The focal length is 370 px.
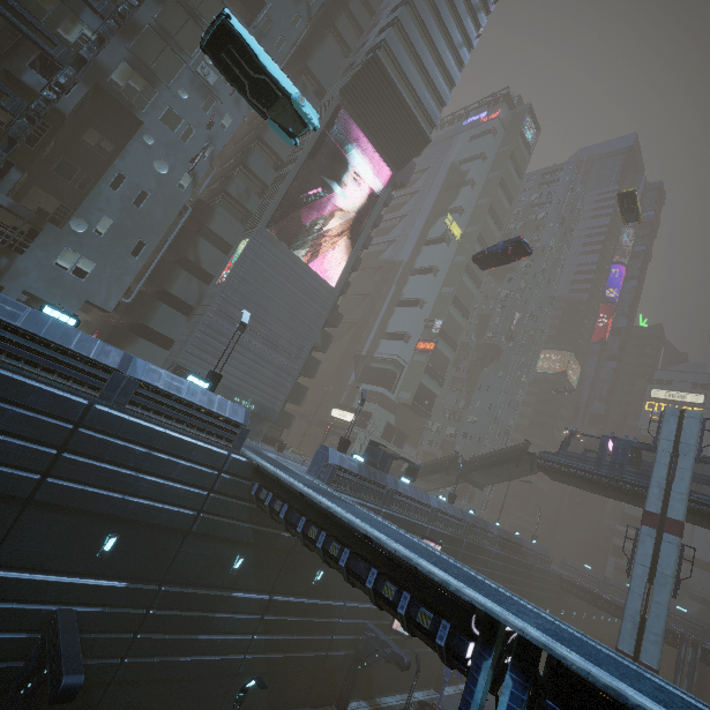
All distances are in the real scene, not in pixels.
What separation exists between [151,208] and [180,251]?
358 cm

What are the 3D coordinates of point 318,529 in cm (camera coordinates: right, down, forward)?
(-138, 660, 1397)

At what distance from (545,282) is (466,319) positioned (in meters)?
26.8

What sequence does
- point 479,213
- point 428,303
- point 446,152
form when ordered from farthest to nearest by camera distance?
1. point 446,152
2. point 479,213
3. point 428,303

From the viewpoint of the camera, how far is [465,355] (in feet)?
233

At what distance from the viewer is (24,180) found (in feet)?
79.7

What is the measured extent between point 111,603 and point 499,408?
59.5 m

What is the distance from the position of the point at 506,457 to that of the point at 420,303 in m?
27.7

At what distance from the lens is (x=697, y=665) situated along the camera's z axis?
154 ft

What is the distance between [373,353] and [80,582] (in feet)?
150

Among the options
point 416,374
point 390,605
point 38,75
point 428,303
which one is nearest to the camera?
point 390,605

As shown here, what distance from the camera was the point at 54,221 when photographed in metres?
25.8

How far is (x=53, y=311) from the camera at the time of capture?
14.4 metres

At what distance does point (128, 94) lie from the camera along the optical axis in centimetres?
2430

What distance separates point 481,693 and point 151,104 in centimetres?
3397

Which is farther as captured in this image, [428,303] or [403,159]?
[428,303]

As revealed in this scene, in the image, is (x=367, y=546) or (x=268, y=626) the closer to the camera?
(x=367, y=546)

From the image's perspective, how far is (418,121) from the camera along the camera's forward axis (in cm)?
3548

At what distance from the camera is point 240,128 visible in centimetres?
4654

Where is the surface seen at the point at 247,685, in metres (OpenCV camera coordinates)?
(-3.86, 11.93, 13.33)

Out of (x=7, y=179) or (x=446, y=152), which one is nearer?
(x=7, y=179)

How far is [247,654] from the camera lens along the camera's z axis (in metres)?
18.9

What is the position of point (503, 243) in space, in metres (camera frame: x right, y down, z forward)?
(11.02, -8.25, 27.16)
